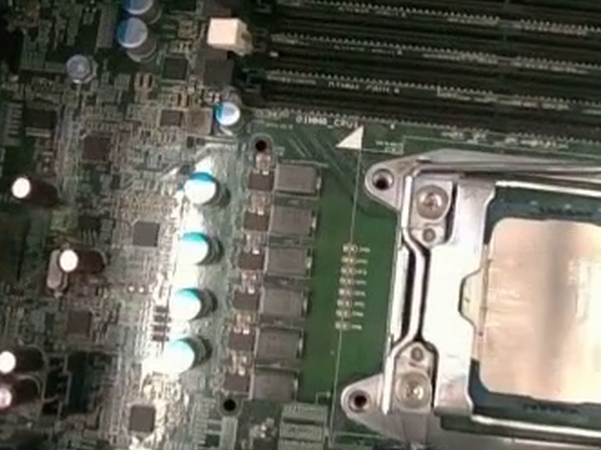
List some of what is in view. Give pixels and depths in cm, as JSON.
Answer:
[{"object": "motherboard socket", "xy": [416, 305], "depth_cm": 17.8}]

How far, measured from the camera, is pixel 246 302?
0.186 meters

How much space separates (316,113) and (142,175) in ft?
0.159

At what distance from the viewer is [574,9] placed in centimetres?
18.1

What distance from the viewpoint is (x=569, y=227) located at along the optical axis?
0.173 m

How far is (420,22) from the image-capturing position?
18.5 centimetres

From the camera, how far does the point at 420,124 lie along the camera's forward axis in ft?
0.609

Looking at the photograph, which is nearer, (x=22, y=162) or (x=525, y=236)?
(x=525, y=236)

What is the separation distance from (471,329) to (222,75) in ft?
0.282

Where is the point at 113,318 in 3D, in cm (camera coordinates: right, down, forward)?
(-4.7, 2.4, 19.0)

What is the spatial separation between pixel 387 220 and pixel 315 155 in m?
0.026

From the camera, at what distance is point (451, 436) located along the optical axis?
0.178 metres

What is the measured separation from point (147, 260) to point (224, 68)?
0.177 feet

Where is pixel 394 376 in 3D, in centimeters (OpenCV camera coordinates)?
(2.3, 3.7, 17.6)

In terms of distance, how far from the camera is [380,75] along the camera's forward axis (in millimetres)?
186

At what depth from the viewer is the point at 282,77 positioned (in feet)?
0.622

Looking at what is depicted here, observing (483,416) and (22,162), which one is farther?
(22,162)
